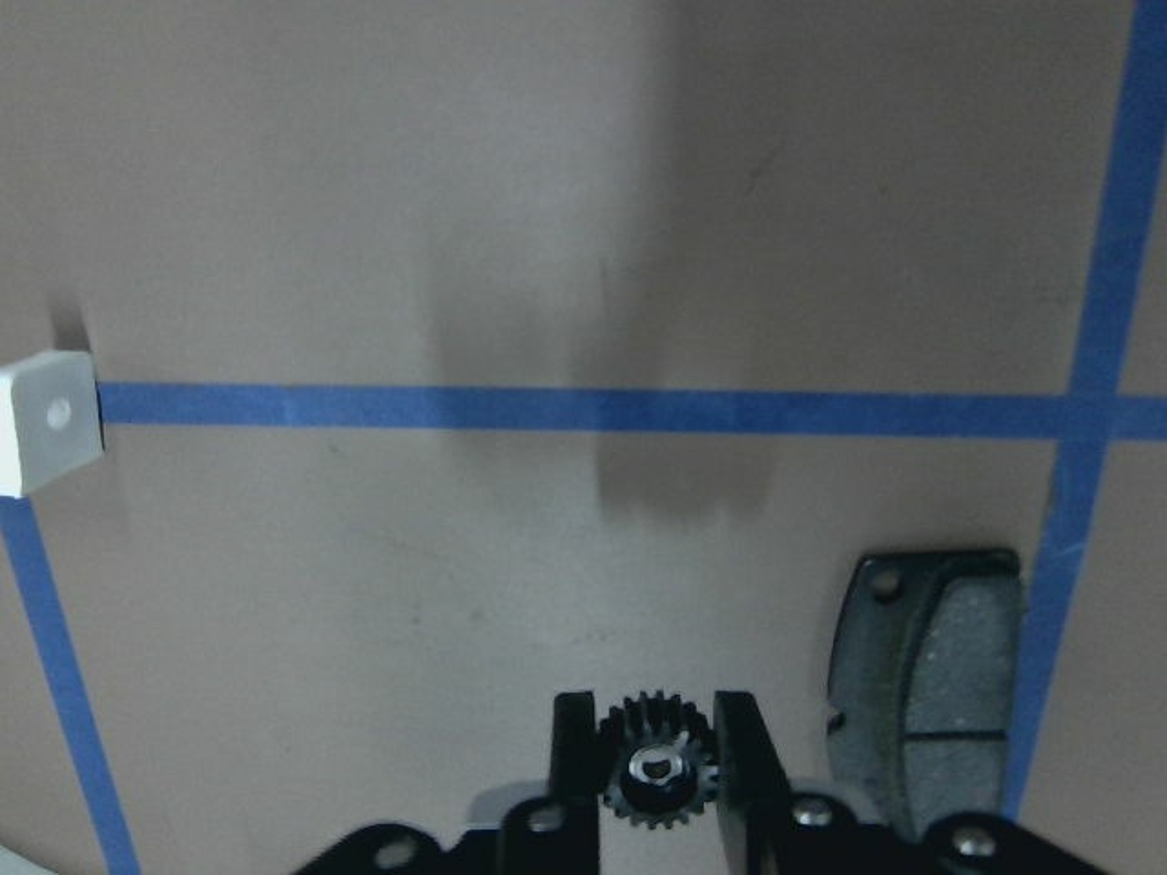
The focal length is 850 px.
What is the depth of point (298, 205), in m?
0.17
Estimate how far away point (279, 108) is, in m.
0.16
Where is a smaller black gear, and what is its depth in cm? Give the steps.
Position in the image: (659, 737)
Opposite edges: (613, 762), (713, 756)
Size in pixels = √((713 - 613)² + (762 - 756)²) = 100 px
True size ≈ 1.6 cm
Depth = focal length · true size / size in pixels = 850 · 1.6 / 100 = 13.6 cm
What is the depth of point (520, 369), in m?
0.18
